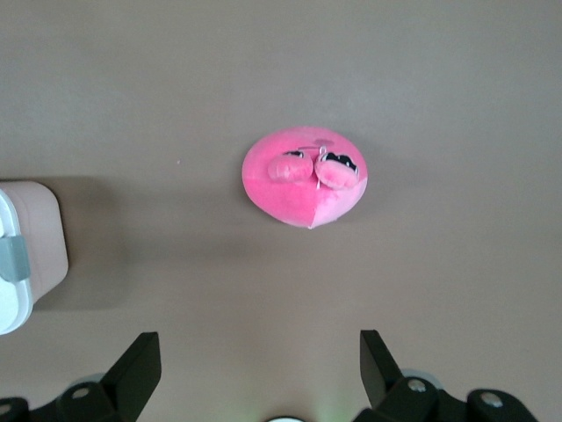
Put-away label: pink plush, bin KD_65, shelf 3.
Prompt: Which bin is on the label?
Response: The label gives bin KD_65.

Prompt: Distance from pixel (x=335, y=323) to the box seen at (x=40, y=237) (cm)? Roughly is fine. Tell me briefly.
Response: The straight-line distance between the box seen at (x=40, y=237) and pixel (x=335, y=323) is 53 centimeters.

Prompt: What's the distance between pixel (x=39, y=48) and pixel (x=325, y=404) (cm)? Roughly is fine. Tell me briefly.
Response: The distance separating pixel (x=39, y=48) and pixel (x=325, y=404) is roughly 84 centimeters.

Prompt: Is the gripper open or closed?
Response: It is open.

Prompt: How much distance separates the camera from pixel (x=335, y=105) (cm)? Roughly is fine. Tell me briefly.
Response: Seen from the camera, pixel (x=335, y=105) lies at a depth of 57 centimeters.

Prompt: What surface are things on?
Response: They are on a plain, smooth grey surface.

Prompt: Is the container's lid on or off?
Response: The lid is on the container.

